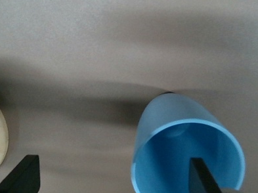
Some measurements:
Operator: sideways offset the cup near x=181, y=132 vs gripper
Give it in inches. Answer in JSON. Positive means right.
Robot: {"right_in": 2.6}
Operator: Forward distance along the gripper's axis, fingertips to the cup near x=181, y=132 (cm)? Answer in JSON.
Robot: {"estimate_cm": 11.4}
